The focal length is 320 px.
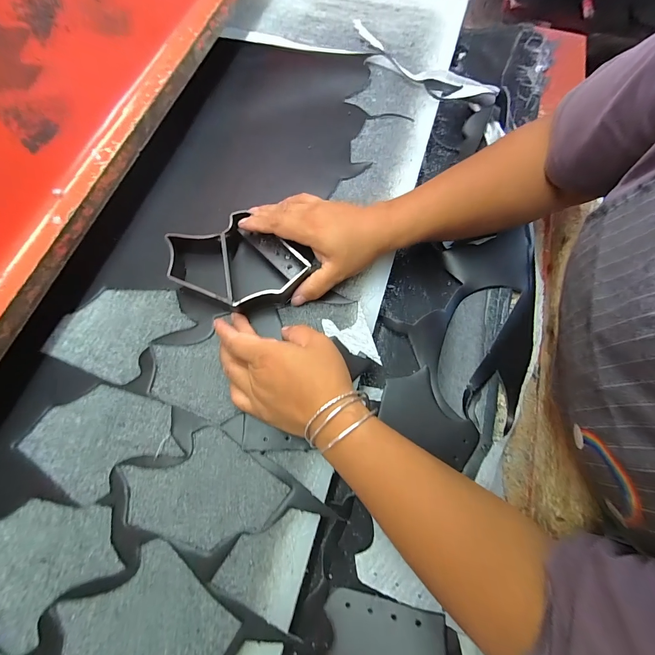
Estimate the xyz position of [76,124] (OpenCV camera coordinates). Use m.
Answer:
(-0.241, -0.196, 0.306)

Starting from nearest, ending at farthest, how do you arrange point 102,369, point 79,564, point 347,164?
point 79,564, point 102,369, point 347,164

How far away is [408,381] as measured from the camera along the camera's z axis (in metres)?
0.353

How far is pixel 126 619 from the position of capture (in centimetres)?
25.1

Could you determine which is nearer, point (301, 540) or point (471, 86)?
point (301, 540)

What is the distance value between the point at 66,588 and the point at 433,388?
369 millimetres

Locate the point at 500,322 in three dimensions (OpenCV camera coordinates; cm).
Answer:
(19.7, -0.5, 36.1)

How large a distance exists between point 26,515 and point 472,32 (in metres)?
0.886

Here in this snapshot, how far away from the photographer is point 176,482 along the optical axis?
0.288 m

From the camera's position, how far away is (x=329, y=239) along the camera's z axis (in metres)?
0.320

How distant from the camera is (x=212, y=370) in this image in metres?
0.324

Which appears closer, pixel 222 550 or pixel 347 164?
pixel 222 550

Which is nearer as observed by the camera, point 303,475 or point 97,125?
point 303,475

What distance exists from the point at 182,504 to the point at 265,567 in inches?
3.54

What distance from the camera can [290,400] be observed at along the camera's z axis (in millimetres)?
266

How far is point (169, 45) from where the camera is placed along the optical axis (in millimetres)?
375

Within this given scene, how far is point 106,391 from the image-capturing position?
31.1cm

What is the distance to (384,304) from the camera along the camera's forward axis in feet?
1.279

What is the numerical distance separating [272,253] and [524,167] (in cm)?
27.2

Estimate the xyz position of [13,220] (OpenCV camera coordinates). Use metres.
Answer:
(-0.273, -0.093, 0.276)

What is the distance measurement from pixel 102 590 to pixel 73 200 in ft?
1.131

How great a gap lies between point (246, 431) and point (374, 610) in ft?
0.628

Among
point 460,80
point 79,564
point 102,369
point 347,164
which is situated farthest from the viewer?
point 460,80
